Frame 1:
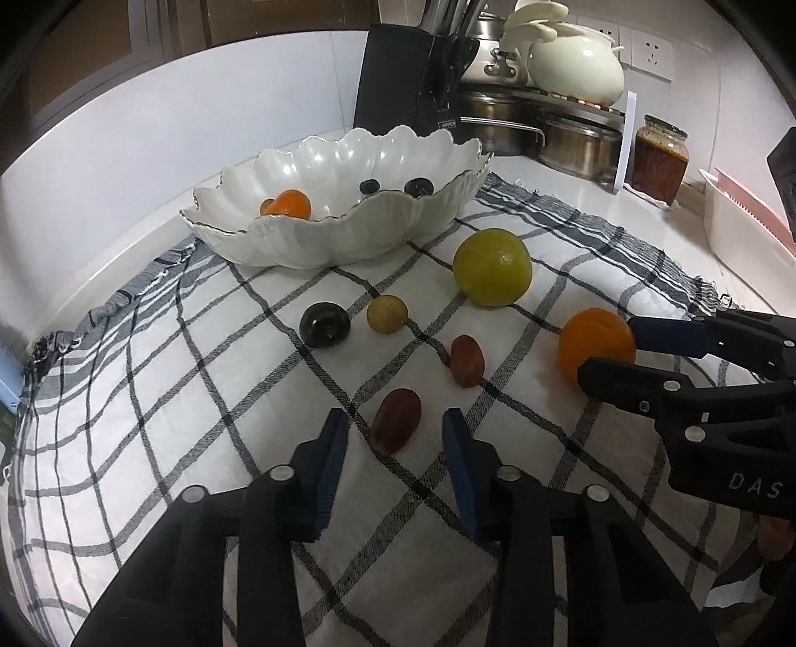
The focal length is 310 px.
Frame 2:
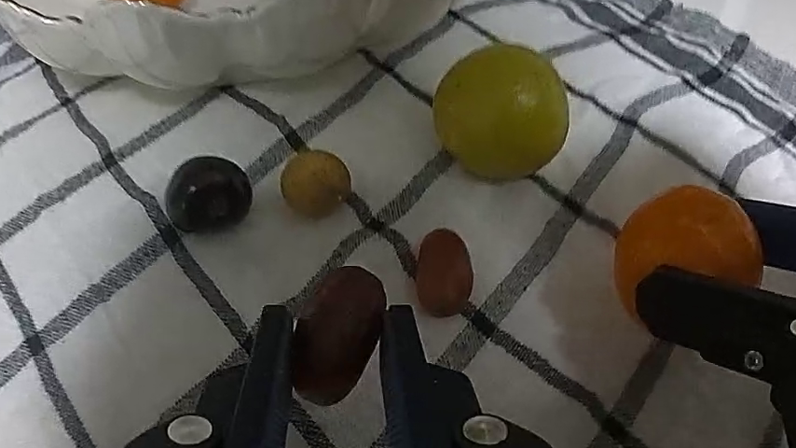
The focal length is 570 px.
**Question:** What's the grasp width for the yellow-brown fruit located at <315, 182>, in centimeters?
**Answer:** 2.4 centimetres

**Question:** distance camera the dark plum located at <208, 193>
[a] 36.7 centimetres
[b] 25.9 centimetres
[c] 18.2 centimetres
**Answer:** [c] 18.2 centimetres

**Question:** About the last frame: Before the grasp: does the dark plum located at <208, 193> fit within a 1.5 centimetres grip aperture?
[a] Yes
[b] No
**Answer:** [b] No

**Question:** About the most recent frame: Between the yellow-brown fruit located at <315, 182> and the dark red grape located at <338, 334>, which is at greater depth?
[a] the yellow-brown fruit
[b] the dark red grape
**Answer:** [a] the yellow-brown fruit

